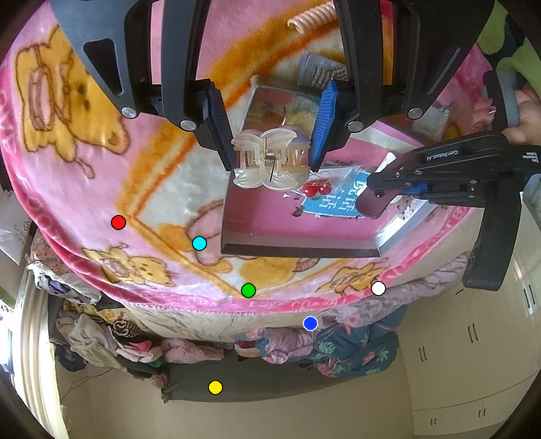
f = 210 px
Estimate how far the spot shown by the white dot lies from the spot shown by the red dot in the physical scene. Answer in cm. 73.3
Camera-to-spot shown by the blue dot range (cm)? 110.4
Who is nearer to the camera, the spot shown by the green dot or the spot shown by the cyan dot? spot shown by the cyan dot
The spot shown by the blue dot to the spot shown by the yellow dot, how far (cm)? 117.4
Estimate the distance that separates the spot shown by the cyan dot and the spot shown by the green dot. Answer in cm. 23.9
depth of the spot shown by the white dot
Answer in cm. 60.9
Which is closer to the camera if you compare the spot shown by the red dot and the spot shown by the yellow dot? spot shown by the red dot
